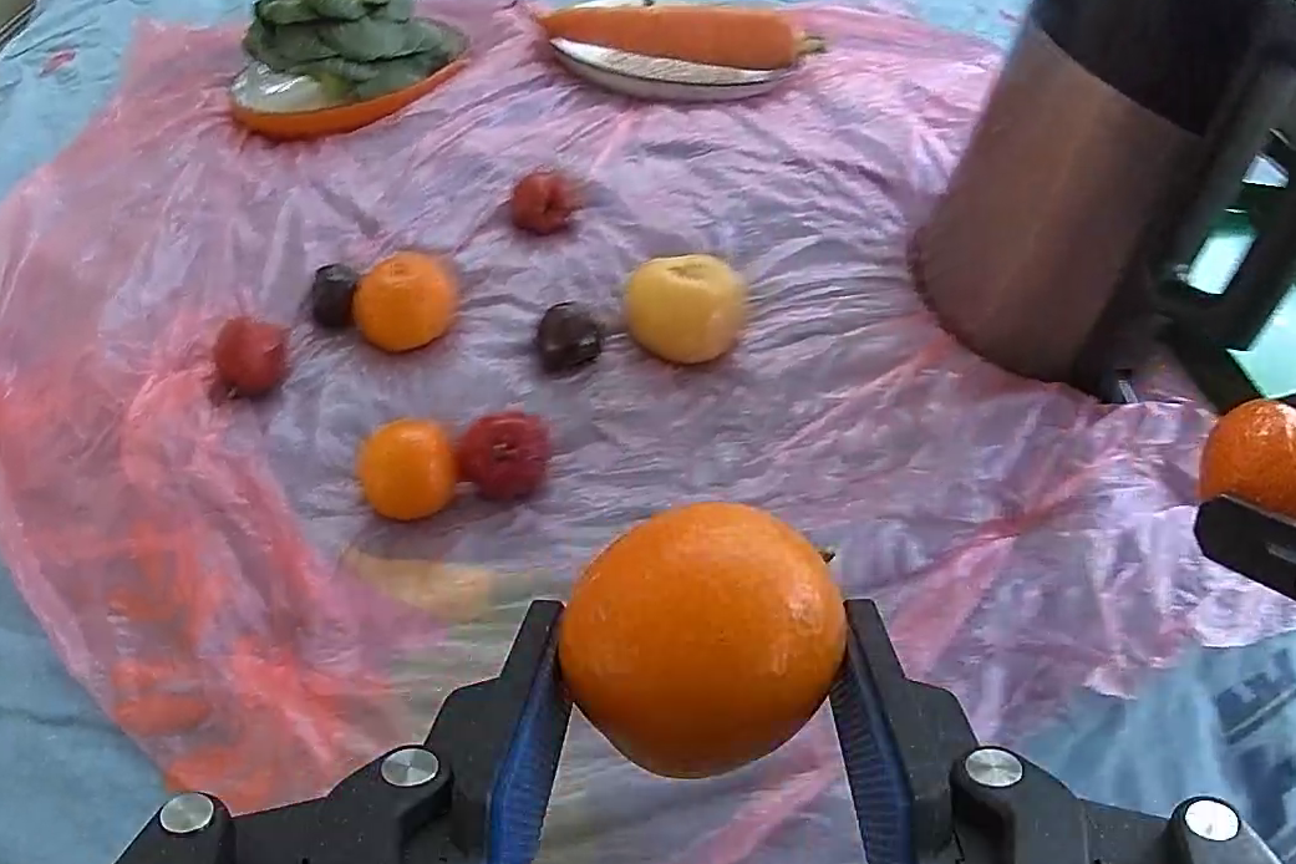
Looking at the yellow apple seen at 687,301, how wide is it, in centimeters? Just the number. 5.1
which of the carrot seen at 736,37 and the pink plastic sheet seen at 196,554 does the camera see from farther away carrot
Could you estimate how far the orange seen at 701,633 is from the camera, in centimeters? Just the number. 9.6
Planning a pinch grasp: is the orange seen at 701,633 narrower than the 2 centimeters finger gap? no
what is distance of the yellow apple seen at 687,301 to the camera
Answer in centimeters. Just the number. 31.8
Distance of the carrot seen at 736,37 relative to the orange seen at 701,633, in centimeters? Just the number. 50.6
